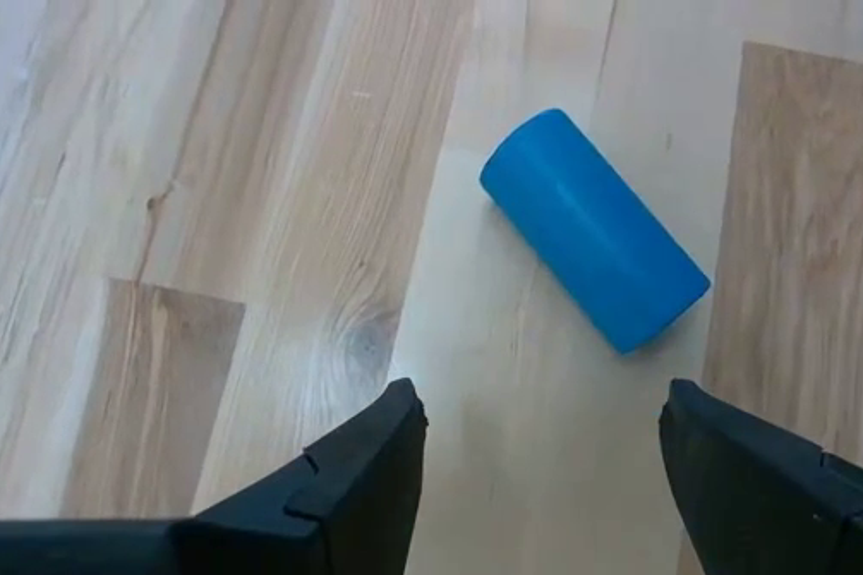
the blue cylinder side relative to gripper (left/right):
right
lens-to-blue cylinder distance:
14 centimeters
Cam view up-or-down from the gripper's centerline for the blue cylinder:
up
